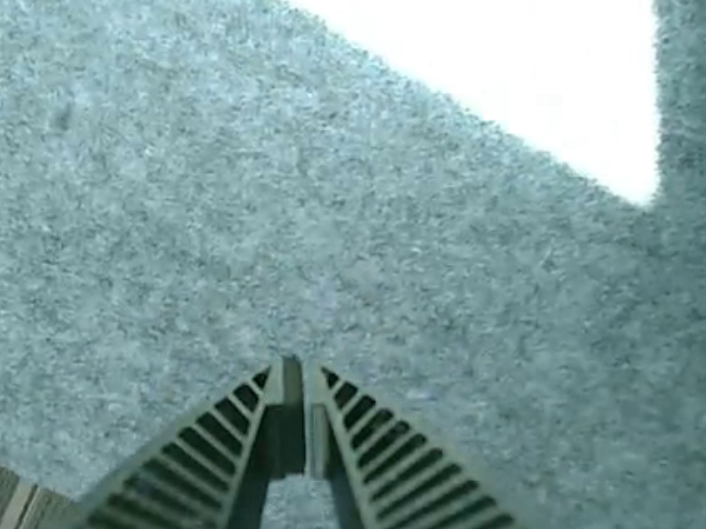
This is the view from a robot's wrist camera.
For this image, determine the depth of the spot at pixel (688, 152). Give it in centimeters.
around 21.1 centimeters
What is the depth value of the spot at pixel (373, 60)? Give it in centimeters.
around 21.1 centimeters
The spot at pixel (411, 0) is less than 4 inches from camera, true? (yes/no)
no
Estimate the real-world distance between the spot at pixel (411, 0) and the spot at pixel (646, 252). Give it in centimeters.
around 9.9 centimeters
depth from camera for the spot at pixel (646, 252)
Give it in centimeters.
around 22.0 centimeters
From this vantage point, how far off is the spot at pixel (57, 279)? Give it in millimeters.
around 239 millimeters
